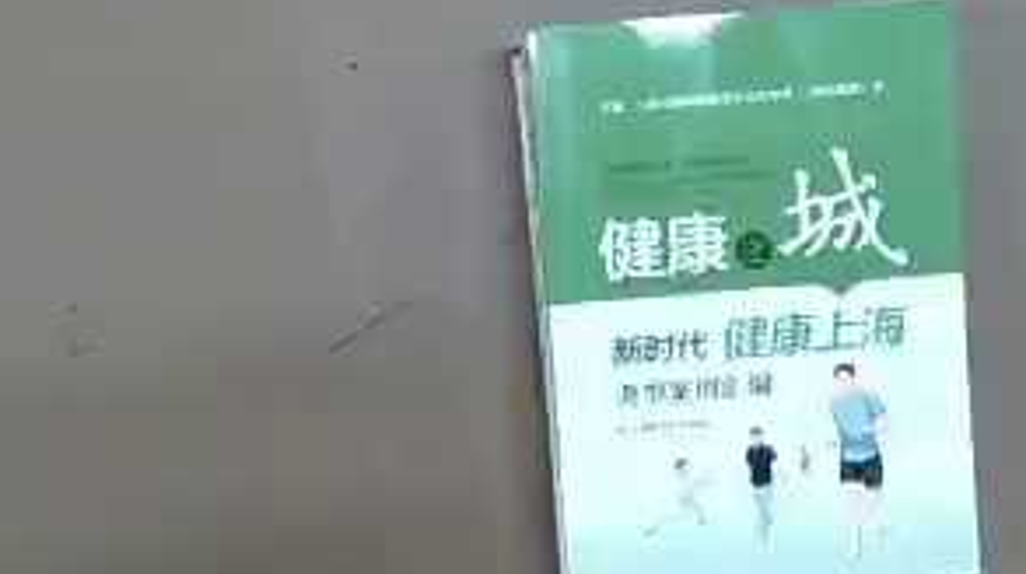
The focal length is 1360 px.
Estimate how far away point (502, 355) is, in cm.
60.1
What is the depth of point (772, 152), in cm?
55.2
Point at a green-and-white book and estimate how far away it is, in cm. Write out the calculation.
Pixel: (758, 302)
Edges: (542, 314), (965, 288)
Apparent span = √((965 - 542)² + (314 - 288)²) = 424 px
True span ≈ 17.5 cm
Depth = focal length × true span / apparent span = 1360 × 17.5 / 424 = 56.1 cm
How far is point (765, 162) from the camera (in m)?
0.552
